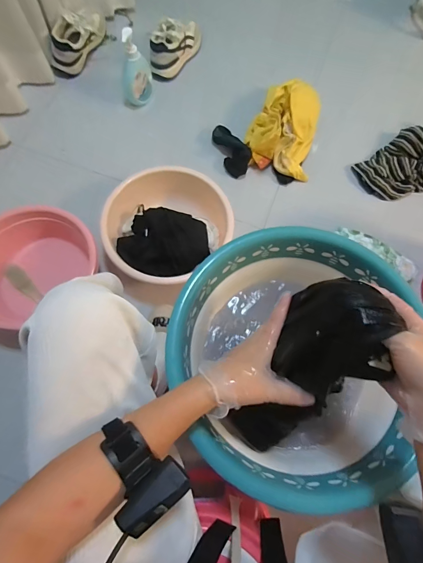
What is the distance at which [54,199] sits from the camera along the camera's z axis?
0.98 meters

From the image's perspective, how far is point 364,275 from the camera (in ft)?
1.64

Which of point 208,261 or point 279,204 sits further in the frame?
point 279,204

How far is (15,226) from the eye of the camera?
0.77m

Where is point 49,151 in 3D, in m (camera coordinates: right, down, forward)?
(-0.496, -0.400, 0.984)

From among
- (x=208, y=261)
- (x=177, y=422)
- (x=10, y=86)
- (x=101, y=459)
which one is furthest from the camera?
(x=10, y=86)

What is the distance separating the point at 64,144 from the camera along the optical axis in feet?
3.29

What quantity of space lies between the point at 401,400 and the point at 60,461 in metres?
0.33

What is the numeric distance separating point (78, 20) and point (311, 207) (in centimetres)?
95.3

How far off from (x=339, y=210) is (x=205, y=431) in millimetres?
835

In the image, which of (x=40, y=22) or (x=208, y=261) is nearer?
(x=208, y=261)

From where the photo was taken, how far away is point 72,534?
0.28 metres

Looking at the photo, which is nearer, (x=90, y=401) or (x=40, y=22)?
(x=90, y=401)

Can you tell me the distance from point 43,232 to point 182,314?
1.970ft

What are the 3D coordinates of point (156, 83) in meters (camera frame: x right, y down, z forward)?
(-0.187, -0.673, 1.089)

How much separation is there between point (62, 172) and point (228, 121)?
58.4 centimetres

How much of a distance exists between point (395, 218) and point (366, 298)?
2.566 feet

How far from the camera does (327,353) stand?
13.02 inches

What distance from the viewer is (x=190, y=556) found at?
0.38 meters

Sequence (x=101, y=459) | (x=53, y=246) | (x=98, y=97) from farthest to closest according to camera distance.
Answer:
(x=98, y=97) → (x=53, y=246) → (x=101, y=459)

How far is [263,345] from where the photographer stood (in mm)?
378

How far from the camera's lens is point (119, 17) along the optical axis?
121.3cm

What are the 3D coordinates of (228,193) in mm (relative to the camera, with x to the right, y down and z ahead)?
(55, -275, 991)
